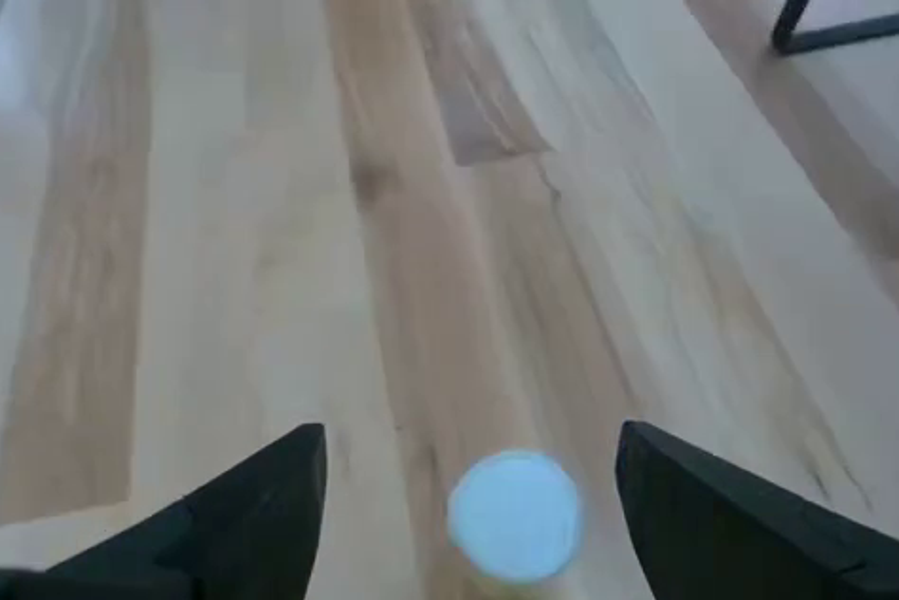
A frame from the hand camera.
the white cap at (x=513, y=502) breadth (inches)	1.0
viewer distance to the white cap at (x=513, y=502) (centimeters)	12.3
